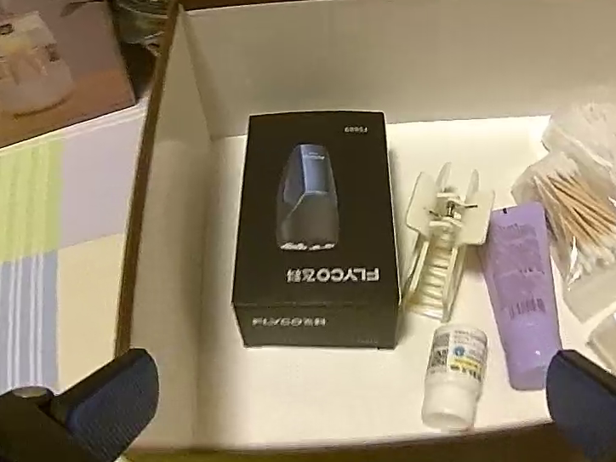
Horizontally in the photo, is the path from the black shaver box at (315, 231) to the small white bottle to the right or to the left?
right
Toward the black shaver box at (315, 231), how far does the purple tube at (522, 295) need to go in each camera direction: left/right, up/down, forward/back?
left 10.7 cm, then up 3.4 cm, then back 0.3 cm
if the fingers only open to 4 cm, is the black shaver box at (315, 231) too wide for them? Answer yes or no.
yes
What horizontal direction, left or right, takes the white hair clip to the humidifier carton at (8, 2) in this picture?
left
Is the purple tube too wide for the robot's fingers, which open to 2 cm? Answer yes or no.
yes
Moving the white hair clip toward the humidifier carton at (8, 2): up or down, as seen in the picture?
up
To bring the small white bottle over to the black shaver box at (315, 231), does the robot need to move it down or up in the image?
up
